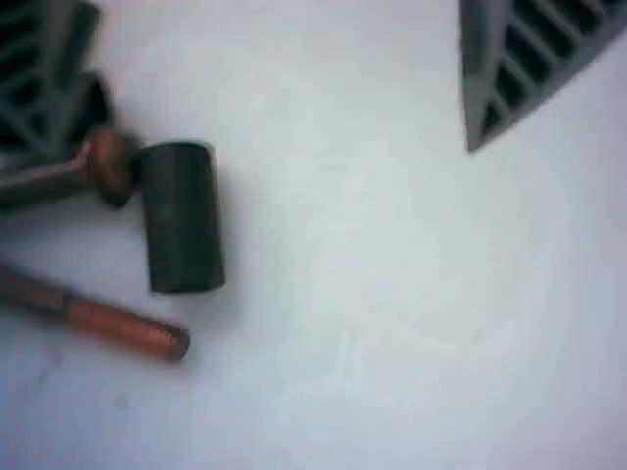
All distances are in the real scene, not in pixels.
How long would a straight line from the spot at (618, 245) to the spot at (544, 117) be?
8.7 cm
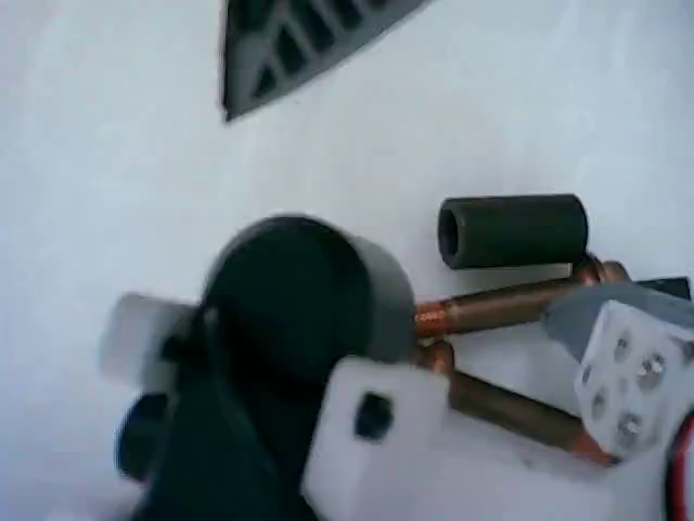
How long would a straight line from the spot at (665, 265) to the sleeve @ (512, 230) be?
11.6 cm
